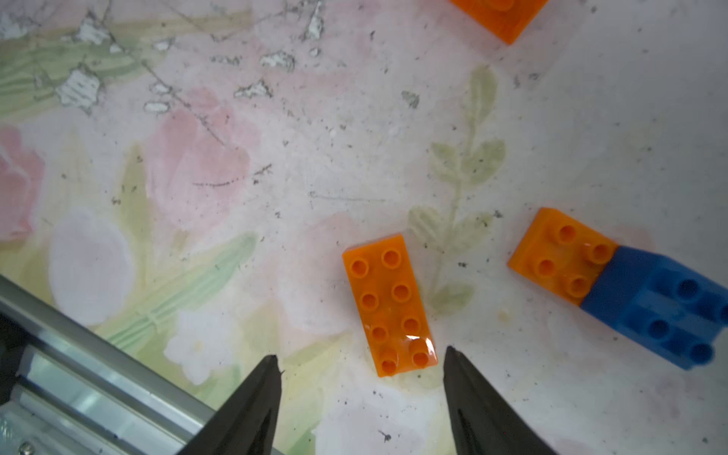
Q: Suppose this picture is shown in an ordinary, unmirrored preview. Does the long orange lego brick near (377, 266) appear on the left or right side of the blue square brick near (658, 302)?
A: Left.
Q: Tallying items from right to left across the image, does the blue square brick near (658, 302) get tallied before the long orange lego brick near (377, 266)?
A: Yes.
